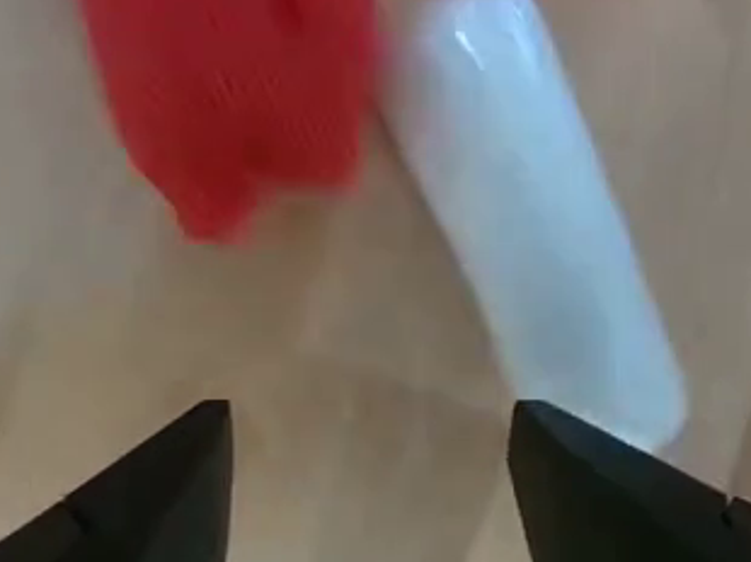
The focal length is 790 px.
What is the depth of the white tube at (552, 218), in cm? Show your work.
Real size ≈ 2.8 cm
Opposite edges: (456, 257), (611, 195)
Size in pixels = √((611 - 456)² + (257 - 195)²) = 167 px
Distance = focal length · real size / size in pixels = 790 · 2.8 / 167 = 13.2 cm
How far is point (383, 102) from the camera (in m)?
0.127
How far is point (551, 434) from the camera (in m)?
0.093
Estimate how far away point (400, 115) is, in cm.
12.7
